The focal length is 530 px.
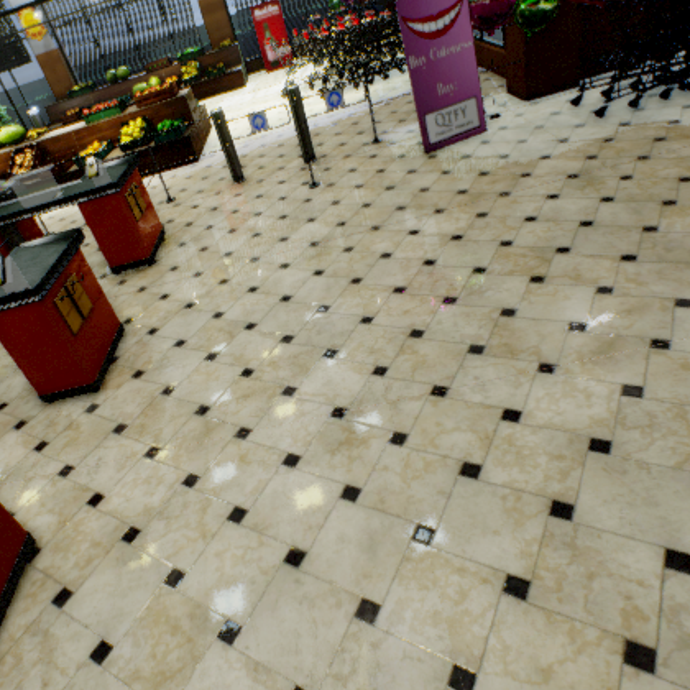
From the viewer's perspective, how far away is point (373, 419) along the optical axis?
3.18 m

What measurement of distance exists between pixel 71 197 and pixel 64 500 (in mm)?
3449

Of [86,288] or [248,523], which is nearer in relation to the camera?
[248,523]

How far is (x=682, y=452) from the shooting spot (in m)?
2.64

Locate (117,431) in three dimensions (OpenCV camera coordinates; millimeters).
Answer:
(-1628, 613, 3565)

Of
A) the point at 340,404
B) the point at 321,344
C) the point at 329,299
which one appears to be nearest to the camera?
the point at 340,404

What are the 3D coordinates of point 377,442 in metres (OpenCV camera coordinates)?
(0.16, 0.56, 3.03)

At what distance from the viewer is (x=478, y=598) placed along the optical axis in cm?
225

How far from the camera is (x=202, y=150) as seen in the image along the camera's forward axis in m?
9.65

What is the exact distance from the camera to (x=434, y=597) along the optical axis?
7.48 feet

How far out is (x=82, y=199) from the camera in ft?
17.2

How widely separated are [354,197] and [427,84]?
1667mm

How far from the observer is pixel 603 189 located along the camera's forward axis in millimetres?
4901

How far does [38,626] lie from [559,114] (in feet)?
23.7

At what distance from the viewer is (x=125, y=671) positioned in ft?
7.29

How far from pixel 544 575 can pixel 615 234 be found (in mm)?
2950

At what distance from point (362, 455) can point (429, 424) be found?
1.40 ft

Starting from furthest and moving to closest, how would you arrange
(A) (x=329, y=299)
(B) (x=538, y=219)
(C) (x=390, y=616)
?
1. (B) (x=538, y=219)
2. (A) (x=329, y=299)
3. (C) (x=390, y=616)

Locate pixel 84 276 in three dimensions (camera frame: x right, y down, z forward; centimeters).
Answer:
(-217, -57, 413)

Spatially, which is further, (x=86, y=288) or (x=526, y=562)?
(x=86, y=288)

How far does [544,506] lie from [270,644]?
1.38 metres

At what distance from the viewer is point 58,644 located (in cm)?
237

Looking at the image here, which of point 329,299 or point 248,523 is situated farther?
point 329,299
